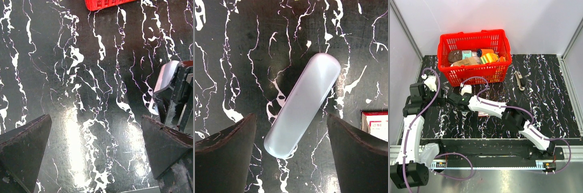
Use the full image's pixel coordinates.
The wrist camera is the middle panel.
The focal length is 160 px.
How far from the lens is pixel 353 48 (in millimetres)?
163

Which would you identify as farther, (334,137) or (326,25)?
(326,25)

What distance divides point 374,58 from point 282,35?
0.099m

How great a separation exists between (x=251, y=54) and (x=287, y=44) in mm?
41

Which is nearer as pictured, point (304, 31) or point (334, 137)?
point (334, 137)

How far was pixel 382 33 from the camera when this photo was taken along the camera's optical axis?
0.156 metres

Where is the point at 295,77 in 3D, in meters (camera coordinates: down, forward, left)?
(-0.021, 0.176, -0.004)

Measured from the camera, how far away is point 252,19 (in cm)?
16.7

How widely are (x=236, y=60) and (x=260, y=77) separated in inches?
1.31

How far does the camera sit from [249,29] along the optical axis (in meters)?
0.170

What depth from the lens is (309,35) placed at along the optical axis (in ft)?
0.540

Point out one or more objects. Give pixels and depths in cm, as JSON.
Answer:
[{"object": "table", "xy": [212, 48], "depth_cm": 17.9}]

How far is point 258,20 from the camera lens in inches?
6.56

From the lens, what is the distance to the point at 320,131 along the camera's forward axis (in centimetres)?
18.7

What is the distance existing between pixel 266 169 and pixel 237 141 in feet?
0.413

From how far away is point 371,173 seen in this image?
0.067m

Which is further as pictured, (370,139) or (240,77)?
(240,77)

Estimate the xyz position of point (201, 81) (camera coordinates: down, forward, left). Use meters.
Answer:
(-0.018, 0.189, 0.108)
